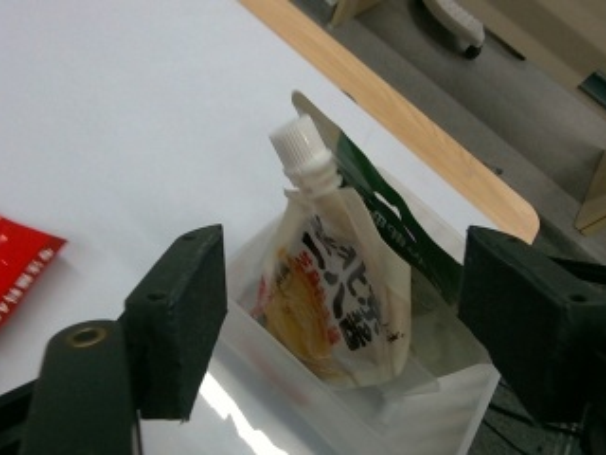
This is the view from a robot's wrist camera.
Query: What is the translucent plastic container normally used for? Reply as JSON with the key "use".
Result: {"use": "holding or storing items"}
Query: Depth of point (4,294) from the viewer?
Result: 0.223 m
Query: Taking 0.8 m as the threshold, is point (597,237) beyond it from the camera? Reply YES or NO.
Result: YES
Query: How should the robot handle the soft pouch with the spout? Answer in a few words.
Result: Grip gently, without squeezing hard.
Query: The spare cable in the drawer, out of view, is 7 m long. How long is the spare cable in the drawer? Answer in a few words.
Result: 7 m
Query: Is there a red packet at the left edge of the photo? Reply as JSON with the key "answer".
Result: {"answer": "yes"}
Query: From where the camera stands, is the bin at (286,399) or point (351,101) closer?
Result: the bin at (286,399)
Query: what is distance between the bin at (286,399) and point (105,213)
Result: 0.171 m
